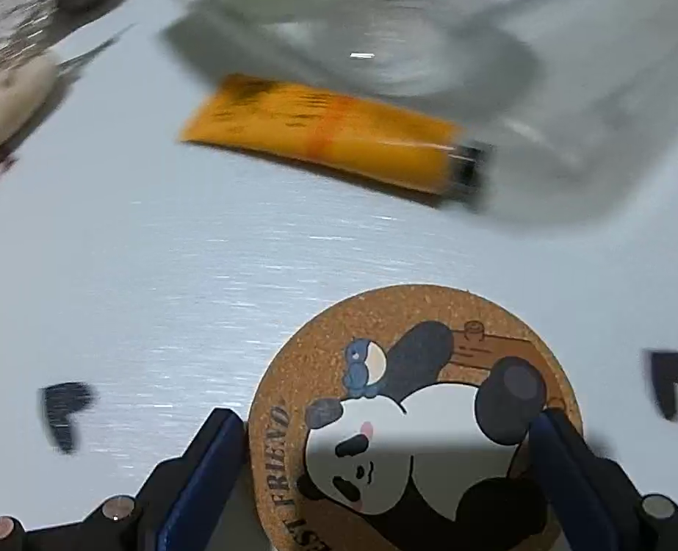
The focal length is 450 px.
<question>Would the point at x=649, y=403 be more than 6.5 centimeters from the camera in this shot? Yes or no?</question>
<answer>yes</answer>
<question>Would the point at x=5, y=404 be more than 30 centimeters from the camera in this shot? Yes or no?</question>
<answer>no</answer>
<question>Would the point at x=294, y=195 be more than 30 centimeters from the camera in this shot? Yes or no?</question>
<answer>no</answer>
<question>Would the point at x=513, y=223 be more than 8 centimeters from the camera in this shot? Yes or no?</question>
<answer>yes</answer>
